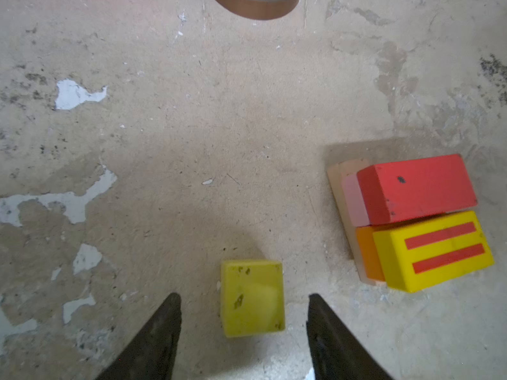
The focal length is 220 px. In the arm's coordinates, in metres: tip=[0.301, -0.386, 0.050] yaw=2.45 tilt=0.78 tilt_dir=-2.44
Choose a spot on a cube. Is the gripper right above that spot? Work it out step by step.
Cube: at (252, 298)
Going straight down, the gripper lands at: (238, 305)
Error right in the image ≈ 0.007 m
Error up in the image ≈ 0.003 m
Image right, in the arm's axes = (cos(yaw), sin(yaw)) = (cos(2.45), sin(2.45)) = (-0.770, 0.638)
Image up, in the arm's axes = (-sin(yaw), cos(yaw)) = (-0.638, -0.770)
Move = error right · image right + error up · image up = 0.007 · (-0.770, 0.638) + 0.003 · (-0.638, -0.770) = (-0.007, 0.002) m
Goal = tip + move = (0.301, -0.386) + (-0.007, 0.002) = (0.294, -0.384) m
Distance to move = √((-0.007)² + 0.002²) = 0.007 m
Lined up (within 0.02 m)? 0.007 < 0.02, so yes
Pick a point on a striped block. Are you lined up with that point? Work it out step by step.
Striped block: at (434, 250)
Going straight down, the gripper lands at: (238, 305)
Error right in the image ≈ 0.097 m
Error up in the image ≈ 0.024 m
Image right, in the arm's axes = (cos(yaw), sin(yaw)) = (cos(2.45), sin(2.45)) = (-0.770, 0.638)
Image up, in the arm's axes = (-sin(yaw), cos(yaw)) = (-0.638, -0.770)
Move = error right · image right + error up · image up = 0.097 · (-0.770, 0.638) + 0.024 · (-0.638, -0.770) = (-0.090, 0.043) m
Goal = tip + move = (0.301, -0.386) + (-0.090, 0.043) = (0.211, -0.343) m
Distance to move = √((-0.090)² + 0.043²) = 0.100 m
Lined up (within 0.02 m)? 0.100 ≥ 0.02, so no
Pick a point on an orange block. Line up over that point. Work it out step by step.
Orange block: at (368, 253)
Going straight down, the gripper lands at: (238, 305)
Error right in the image ≈ 0.077 m
Error up in the image ≈ 0.023 m
Image right, in the arm's axes = (cos(yaw), sin(yaw)) = (cos(2.45), sin(2.45)) = (-0.770, 0.638)
Image up, in the arm's axes = (-sin(yaw), cos(yaw)) = (-0.638, -0.770)
Move = error right · image right + error up · image up = 0.077 · (-0.770, 0.638) + 0.023 · (-0.638, -0.770) = (-0.074, 0.031) m
Goal = tip + move = (0.301, -0.386) + (-0.074, 0.031) = (0.227, -0.355) m
Distance to move = √((-0.074)² + 0.031²) = 0.080 m
Already lined up (within 0.02 m)? 0.080 ≥ 0.02, so no
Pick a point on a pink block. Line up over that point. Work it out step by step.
Pink block: at (354, 201)
Going straight down, the gripper lands at: (238, 305)
Error right in the image ≈ 0.072 m
Error up in the image ≈ 0.051 m
Image right, in the arm's axes = (cos(yaw), sin(yaw)) = (cos(2.45), sin(2.45)) = (-0.770, 0.638)
Image up, in the arm's axes = (-sin(yaw), cos(yaw)) = (-0.638, -0.770)
Move = error right · image right + error up · image up = 0.072 · (-0.770, 0.638) + 0.051 · (-0.638, -0.770) = (-0.088, 0.007) m
Goal = tip + move = (0.301, -0.386) + (-0.088, 0.007) = (0.213, -0.379) m
Distance to move = √((-0.088)² + 0.007²) = 0.088 m
Already lined up (within 0.02 m)? 0.088 ≥ 0.02, so no
